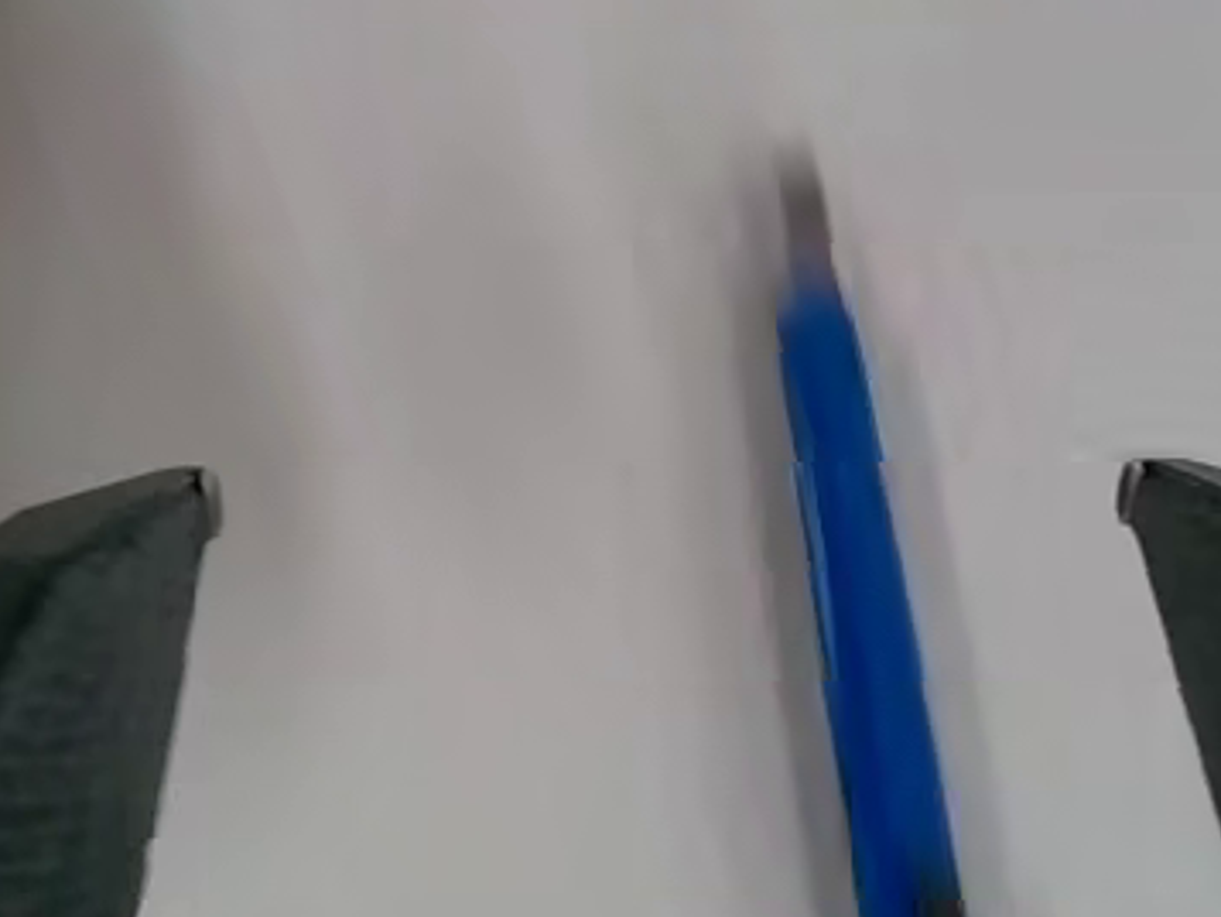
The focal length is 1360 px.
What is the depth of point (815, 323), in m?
0.196
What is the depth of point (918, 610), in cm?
19.4
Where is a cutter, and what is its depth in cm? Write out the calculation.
Location: (873, 696)
Edges: (823, 686), (921, 670)
Size in pixels = √((921 − 823)² + (686 − 670)²) = 99 px
True size ≈ 1.3 cm
Distance = focal length × true size / size in pixels = 1360 × 1.3 / 99 = 17.9 cm
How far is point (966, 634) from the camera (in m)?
0.192
